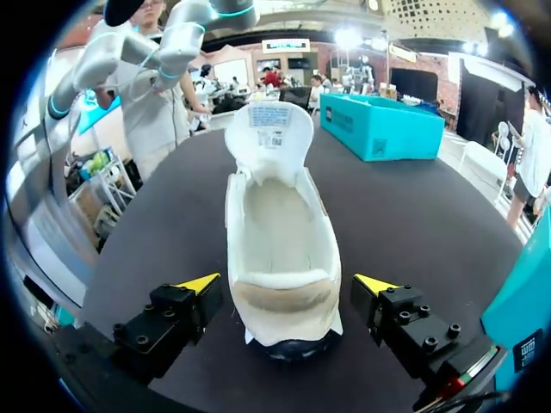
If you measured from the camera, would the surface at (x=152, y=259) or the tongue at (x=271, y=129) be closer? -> The tongue at (x=271, y=129)
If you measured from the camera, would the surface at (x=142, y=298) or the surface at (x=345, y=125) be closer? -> The surface at (x=142, y=298)
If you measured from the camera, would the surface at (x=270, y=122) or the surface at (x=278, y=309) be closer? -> The surface at (x=278, y=309)
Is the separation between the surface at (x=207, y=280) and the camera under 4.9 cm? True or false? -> False
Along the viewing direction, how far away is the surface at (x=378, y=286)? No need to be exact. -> 8 cm
